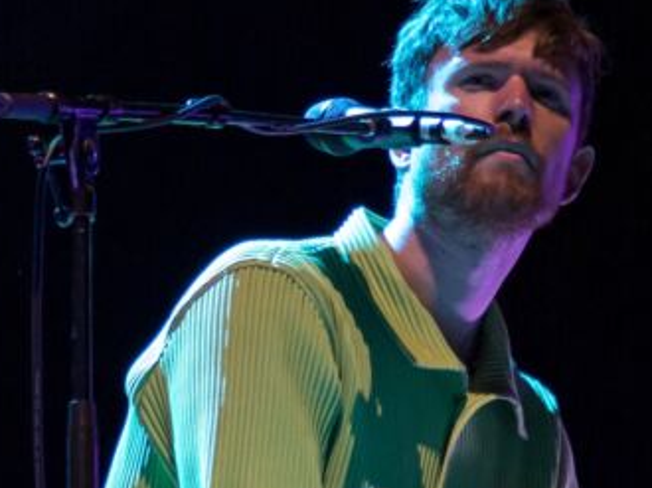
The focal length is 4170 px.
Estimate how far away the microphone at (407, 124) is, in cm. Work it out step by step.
Edges: (308, 143), (490, 126)
Actual size across the line of sight ≈ 23.0 cm
Size in the image = √((490 − 308)² + (143 − 126)²) = 183 px
Distance from the camera = focal length × actual size / size in the image = 4170 × 23.0 / 183 = 524.1 cm
